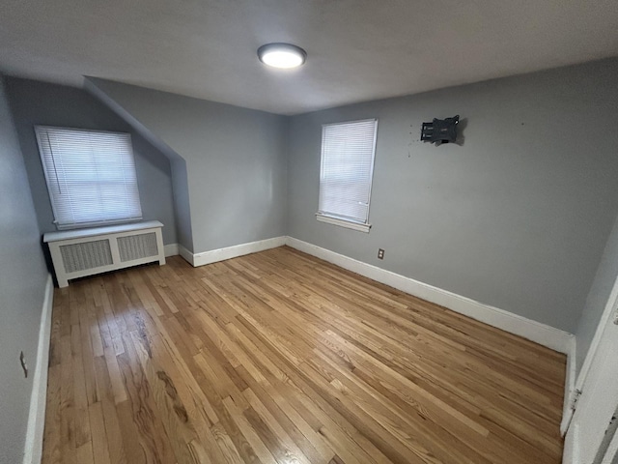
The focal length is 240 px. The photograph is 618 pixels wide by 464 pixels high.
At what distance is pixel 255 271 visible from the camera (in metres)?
3.36

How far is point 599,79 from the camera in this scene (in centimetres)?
164

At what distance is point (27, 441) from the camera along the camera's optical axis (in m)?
1.11

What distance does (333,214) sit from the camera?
361cm

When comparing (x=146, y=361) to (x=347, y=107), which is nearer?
(x=146, y=361)

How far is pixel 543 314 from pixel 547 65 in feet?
6.40

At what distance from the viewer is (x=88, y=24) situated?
1391 millimetres

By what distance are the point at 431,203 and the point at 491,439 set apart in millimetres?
1926

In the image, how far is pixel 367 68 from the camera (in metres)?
1.90

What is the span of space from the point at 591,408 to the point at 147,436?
2159 millimetres

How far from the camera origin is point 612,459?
761 mm

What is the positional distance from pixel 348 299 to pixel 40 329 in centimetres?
263

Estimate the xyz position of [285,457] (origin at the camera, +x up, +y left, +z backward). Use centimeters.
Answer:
(-115, 12, -122)

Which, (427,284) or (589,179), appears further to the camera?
(427,284)

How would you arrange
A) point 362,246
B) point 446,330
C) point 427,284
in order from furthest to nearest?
point 362,246 > point 427,284 > point 446,330

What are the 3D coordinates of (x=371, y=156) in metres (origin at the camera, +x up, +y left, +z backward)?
(0.95, -0.78, -2.99)

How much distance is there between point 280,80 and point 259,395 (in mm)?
2578

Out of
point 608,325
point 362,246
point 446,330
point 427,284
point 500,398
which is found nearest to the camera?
point 608,325

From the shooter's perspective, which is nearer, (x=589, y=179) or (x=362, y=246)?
(x=589, y=179)

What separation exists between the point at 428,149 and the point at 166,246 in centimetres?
381

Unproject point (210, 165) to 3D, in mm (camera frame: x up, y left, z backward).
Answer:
(908, 1359, -3287)

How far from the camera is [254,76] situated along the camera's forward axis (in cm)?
217

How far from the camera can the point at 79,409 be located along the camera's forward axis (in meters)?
1.42
